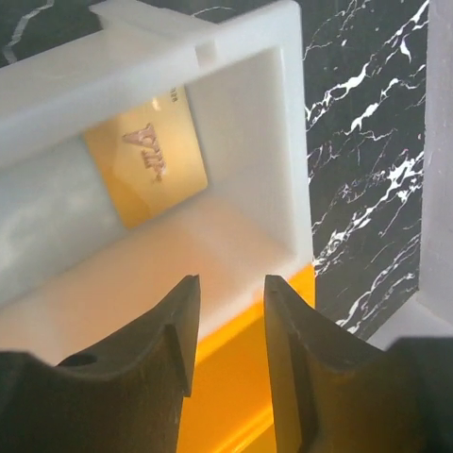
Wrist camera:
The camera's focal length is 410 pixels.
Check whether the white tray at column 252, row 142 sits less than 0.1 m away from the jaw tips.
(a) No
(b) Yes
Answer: (b)
